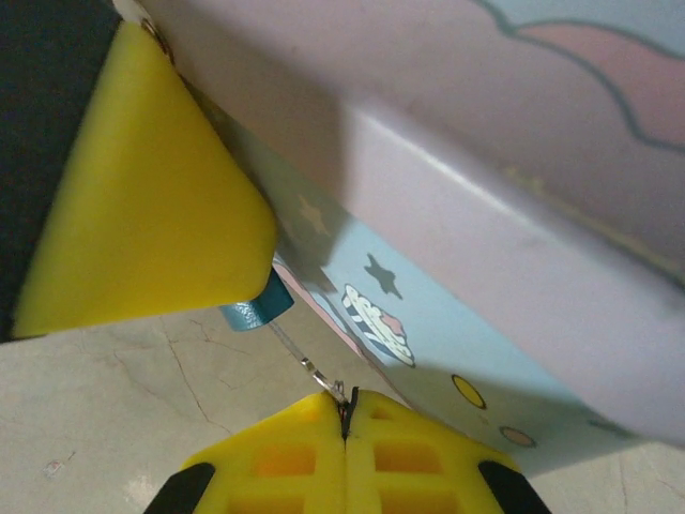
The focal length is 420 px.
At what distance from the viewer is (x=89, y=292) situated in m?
0.046

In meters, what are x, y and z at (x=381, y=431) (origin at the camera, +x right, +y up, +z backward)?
(0.008, -0.030, -0.073)

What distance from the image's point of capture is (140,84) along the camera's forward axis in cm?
4.9

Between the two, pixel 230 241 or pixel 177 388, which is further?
pixel 177 388

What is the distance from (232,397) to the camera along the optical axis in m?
0.133

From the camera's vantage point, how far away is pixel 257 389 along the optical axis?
13.2 cm

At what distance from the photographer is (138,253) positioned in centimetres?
5.1

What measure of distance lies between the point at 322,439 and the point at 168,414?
8.5 cm

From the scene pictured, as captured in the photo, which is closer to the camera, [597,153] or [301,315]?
[597,153]

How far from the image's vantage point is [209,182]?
6.1cm

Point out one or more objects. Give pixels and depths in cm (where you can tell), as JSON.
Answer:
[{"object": "padlock", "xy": [255, 311]}, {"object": "pale-blue cartoon-printed tin box", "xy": [482, 214], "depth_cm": 3.4}, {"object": "thin silvery key", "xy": [310, 369]}]

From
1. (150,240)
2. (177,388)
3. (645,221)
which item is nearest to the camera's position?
(645,221)

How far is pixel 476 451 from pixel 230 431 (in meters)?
0.087

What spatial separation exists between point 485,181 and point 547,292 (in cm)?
1.0

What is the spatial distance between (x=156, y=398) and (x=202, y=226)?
0.101 metres

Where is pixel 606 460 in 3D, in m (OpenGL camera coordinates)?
(0.069, -0.052, -0.107)

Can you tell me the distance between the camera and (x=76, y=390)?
0.145 meters

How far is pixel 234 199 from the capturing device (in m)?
0.066
